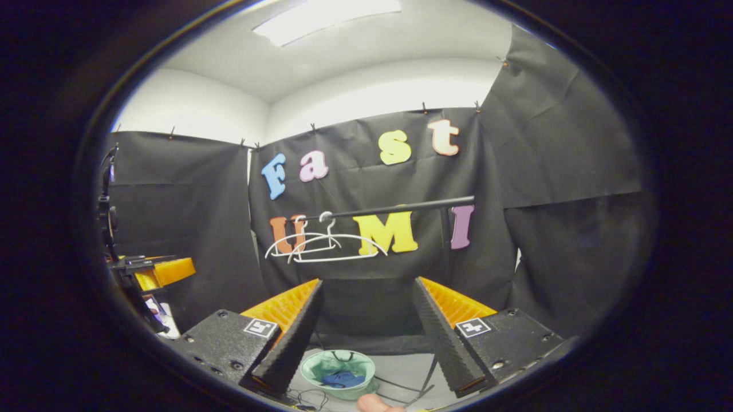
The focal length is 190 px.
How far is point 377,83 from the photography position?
1452mm

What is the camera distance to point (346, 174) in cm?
106.8

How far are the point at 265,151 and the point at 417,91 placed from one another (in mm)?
1482

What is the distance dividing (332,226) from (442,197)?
64.5 cm

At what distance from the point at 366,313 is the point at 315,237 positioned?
1.989 feet

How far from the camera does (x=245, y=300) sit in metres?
0.831

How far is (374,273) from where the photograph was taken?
3.160 feet

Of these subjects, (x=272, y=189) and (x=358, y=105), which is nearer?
(x=272, y=189)

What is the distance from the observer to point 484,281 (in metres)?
0.823

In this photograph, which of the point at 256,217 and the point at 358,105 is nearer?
the point at 256,217

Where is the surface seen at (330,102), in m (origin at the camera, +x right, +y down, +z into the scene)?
(-0.381, -1.236, 1.536)

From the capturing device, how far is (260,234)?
111.5 centimetres

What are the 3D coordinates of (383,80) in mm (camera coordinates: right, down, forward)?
(166, -1508, 1437)

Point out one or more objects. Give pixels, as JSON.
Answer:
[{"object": "black rail", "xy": [390, 209]}, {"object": "round green laundry hamper", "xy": [338, 371]}]

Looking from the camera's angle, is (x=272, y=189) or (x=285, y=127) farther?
(x=285, y=127)

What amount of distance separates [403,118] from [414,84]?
80.1cm

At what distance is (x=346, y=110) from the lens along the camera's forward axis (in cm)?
148.2

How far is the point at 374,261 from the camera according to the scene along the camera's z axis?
972 millimetres
